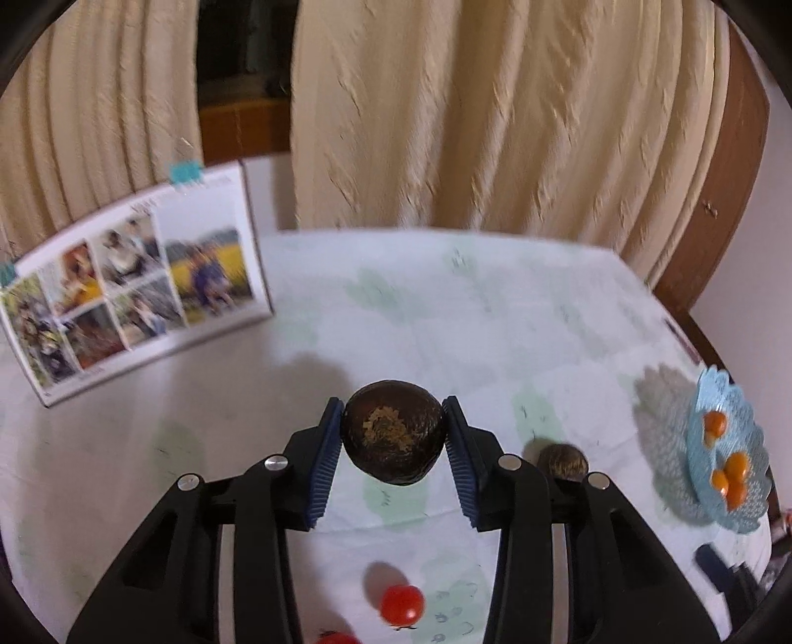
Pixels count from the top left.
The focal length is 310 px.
### Hey, how wide's the dark brown round fruit at [391, 439]? Use mm.
39

### For the photo calendar at [134, 283] and the dark brown round fruit at [391, 439], whose distance to the camera is larger?
photo calendar

### how far apart the photo calendar at [134, 283] and the dark brown round fruit at [391, 439]
Use mm.
241

